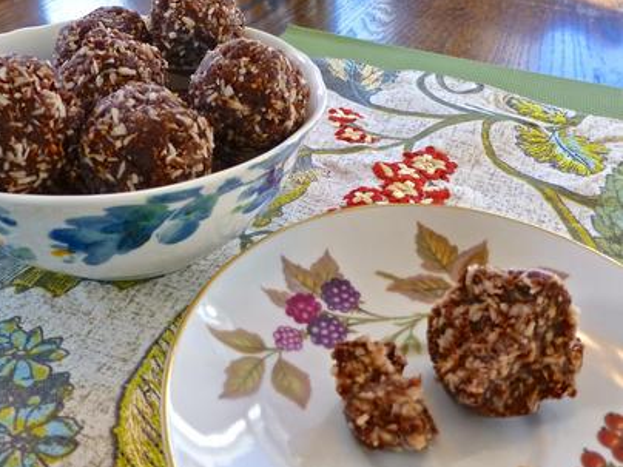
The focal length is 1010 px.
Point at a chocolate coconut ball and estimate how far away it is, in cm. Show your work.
Position in the image: (506, 341)
Opposite edges: (429, 321), (580, 359)
Size in pixels = sqrt((580 - 429)^2 + (359 - 321)^2) = 156 px
Physical size ≈ 4.0 cm
Depth = focal length * physical size / size in pixels = 1010 * 4.0 / 156 = 25.9 cm
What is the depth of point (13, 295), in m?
0.30
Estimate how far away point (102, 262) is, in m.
0.28
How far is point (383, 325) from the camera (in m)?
0.28
